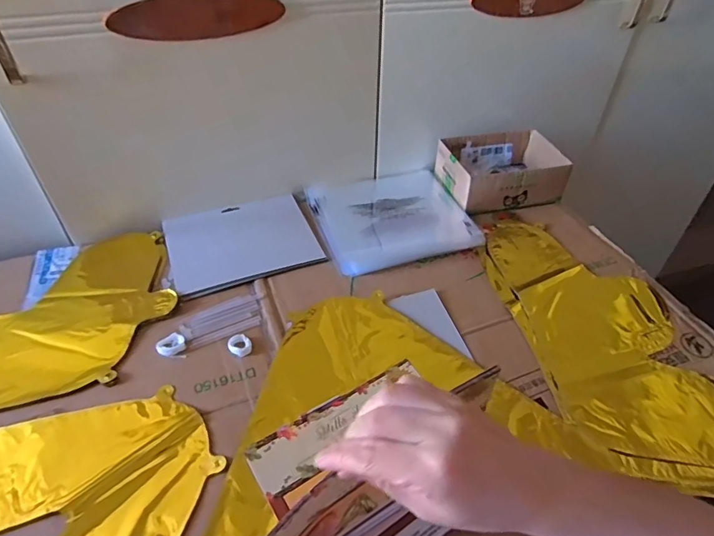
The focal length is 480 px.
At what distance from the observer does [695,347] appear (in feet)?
1.921

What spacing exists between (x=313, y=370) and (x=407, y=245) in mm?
248

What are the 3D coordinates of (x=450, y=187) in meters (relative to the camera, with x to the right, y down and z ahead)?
(0.158, -0.136, 0.794)

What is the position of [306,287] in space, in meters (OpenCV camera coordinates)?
(-0.066, 0.025, 0.640)

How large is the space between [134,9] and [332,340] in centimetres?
43.5

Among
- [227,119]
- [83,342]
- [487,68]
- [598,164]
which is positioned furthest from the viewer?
[598,164]

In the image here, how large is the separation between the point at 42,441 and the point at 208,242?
308 millimetres

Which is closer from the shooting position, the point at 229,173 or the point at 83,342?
the point at 83,342

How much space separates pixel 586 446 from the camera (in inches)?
18.93

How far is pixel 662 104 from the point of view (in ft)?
3.908

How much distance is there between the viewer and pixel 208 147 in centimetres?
68.5

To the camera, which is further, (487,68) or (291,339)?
(487,68)

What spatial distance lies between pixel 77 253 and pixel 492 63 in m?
0.762

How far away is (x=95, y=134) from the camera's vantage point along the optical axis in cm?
62.7

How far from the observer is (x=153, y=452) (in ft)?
1.561

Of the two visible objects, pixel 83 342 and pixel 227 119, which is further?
pixel 227 119

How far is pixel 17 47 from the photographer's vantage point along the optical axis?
0.526 meters

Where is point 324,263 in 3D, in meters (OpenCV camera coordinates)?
(-0.043, -0.007, 0.672)

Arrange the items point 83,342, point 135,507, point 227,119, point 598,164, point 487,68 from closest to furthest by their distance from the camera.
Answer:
point 135,507 → point 83,342 → point 227,119 → point 487,68 → point 598,164

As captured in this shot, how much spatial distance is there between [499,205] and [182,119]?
1.592 feet

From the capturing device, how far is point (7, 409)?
507mm

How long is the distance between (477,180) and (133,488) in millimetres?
574

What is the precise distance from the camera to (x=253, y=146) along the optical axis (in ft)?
2.304
